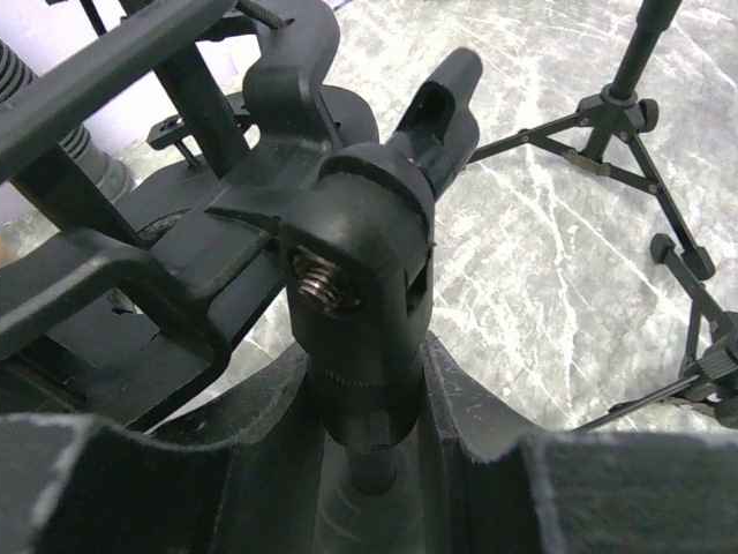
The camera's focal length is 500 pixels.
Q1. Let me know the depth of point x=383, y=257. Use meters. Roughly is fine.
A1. Approx. 0.07 meters

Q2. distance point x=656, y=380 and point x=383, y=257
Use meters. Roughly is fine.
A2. Approx. 0.27 meters

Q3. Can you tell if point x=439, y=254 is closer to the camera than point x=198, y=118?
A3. No

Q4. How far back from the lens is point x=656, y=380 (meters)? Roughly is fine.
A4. Approx. 0.28 meters

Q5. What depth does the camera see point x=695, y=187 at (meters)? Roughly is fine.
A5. Approx. 0.36 meters

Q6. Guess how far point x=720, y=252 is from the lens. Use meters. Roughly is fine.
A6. Approx. 0.33 meters

